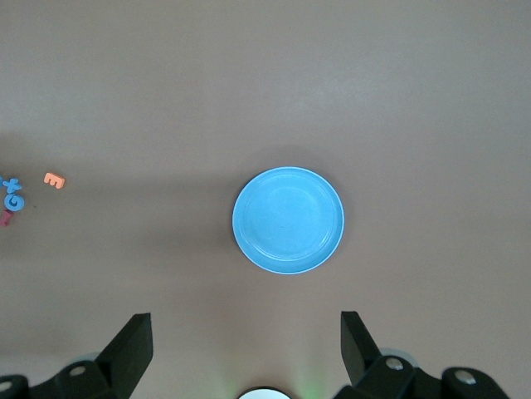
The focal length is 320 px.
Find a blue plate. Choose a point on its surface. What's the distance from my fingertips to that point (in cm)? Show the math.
Where the fingertips would meet: pixel (246, 318), depth ≈ 16.4 cm
Blue plate: pixel (288, 219), depth ≈ 58.5 cm
Forward = object depth - fingertip depth = 58.5 - 16.4 = 42.1 cm
Right of the fingertips ≈ 4.9 cm
Down from the fingertips ≈ -2.5 cm
Straight-line distance = √(forward² + right² + down²) = √(42.1² + 4.9² + (-2.5)²) = 42.5 cm
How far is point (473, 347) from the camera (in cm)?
63.3
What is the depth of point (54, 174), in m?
0.58
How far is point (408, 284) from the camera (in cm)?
60.9
